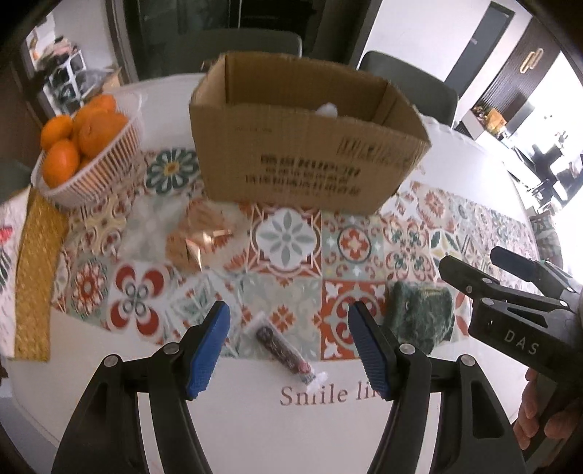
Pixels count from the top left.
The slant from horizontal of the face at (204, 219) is 35°.
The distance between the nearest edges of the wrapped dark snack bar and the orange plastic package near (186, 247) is 8cm.
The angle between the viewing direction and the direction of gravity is 25°.
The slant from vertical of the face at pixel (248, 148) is 1°.
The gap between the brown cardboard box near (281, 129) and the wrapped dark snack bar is 13cm.
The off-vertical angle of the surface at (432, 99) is 33°.
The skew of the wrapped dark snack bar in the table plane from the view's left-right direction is 46°.
